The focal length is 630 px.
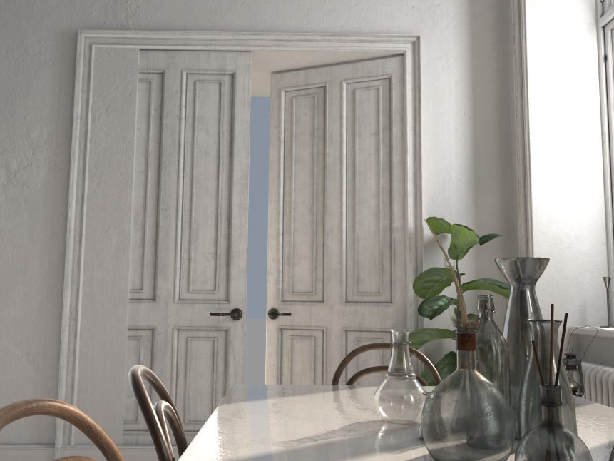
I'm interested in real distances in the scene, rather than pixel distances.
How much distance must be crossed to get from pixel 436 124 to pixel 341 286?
1.30 meters

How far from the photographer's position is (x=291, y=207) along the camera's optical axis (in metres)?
4.66

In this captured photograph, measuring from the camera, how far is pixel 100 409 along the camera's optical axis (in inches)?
162

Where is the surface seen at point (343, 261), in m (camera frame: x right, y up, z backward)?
(0.26, -0.22, -4.45)

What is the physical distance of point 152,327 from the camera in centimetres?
420

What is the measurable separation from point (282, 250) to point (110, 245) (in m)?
1.22

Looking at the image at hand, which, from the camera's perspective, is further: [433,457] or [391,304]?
[391,304]

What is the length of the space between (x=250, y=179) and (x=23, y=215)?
4095 cm

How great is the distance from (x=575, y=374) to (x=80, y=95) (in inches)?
138

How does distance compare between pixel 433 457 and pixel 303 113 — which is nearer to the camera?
pixel 433 457

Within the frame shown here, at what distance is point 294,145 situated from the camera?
15.5 ft

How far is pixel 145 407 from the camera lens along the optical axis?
1234 millimetres

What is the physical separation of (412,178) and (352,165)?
452mm

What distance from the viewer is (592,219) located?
396 cm

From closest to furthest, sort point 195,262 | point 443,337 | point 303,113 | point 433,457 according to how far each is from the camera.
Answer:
point 433,457 → point 443,337 → point 195,262 → point 303,113

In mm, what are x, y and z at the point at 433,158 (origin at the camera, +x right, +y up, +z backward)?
(872, 493, -4355)

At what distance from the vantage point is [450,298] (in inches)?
151

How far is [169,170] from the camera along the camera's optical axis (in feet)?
14.2

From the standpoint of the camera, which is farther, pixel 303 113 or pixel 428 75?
pixel 303 113

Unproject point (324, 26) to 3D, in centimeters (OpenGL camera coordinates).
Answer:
(12, 143, -445)

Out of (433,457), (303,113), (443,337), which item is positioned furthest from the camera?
(303,113)

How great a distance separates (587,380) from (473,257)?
1.15m

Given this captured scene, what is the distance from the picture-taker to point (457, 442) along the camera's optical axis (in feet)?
3.35
